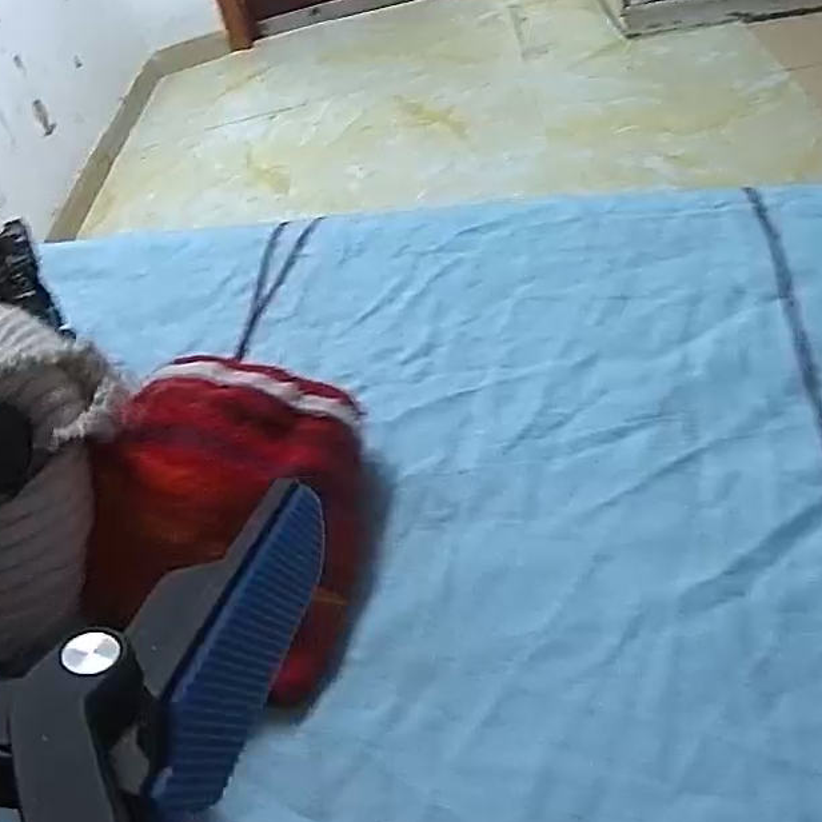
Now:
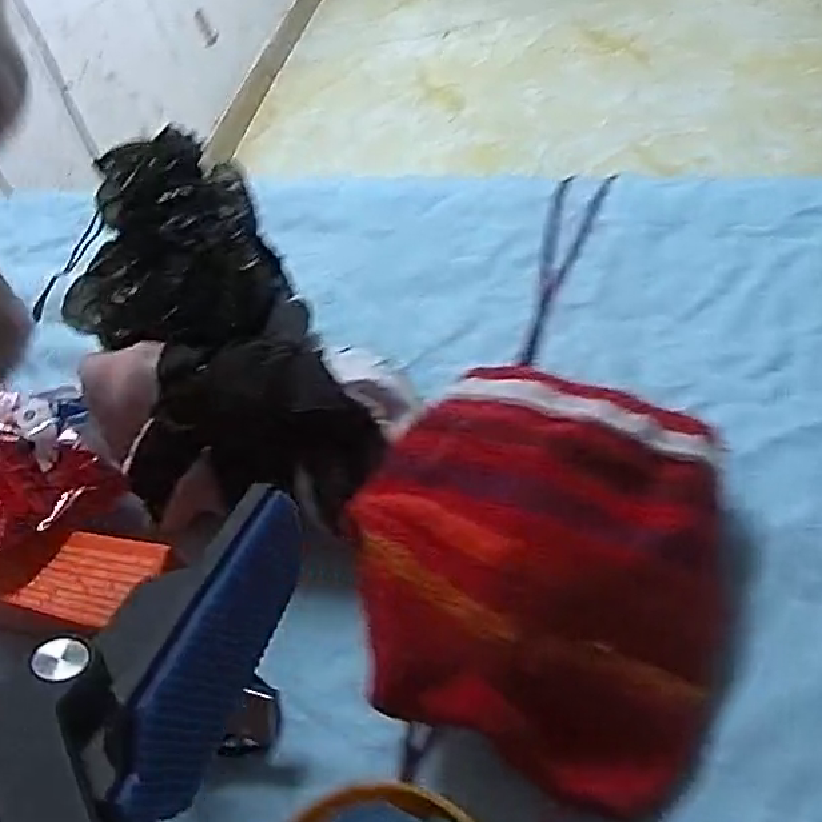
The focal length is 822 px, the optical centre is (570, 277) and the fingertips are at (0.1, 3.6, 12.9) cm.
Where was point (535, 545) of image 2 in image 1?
[198, 479]
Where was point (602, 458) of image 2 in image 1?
[252, 413]
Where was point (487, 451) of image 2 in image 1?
[168, 411]
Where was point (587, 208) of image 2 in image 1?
[295, 244]
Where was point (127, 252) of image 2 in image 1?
out of view
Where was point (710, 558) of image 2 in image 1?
[348, 497]
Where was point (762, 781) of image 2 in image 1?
[391, 673]
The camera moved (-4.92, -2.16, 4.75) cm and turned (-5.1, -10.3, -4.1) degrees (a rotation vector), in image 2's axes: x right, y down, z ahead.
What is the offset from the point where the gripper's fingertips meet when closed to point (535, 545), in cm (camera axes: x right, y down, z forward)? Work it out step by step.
Same point in image 1: (198, 479)
Lens distortion: too large to triangulate
Depth: about 13.1 cm
Right of the camera = (x - centre x) * depth / focal length = (535 - 570) * 13.1 / 822 = -0.6 cm
Down from the camera = (y - centre y) * depth / focal length = (545 - 277) * 13.1 / 822 = 4.3 cm
From the fingertips = (right, down, depth) - fingertips = (-0.6, 4.3, 13.1) - (0.1, 3.6, 12.9) = (-0.7, 0.7, 0.2) cm
Between the fingers? yes
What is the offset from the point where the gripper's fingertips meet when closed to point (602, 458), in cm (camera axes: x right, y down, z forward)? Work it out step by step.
Same point in image 1: (252, 413)
Lens distortion: too large to triangulate
Depth: about 14.2 cm
Right of the camera = (x - centre x) * depth / focal length = (602 - 570) * 14.2 / 822 = 0.6 cm
Down from the camera = (y - centre y) * depth / focal length = (458 - 277) * 14.2 / 822 = 3.1 cm
From the fingertips = (right, down, depth) - fingertips = (0.6, 3.1, 14.2) - (0.1, 3.6, 12.9) = (0.5, -0.5, 1.3) cm
Between the fingers? maybe
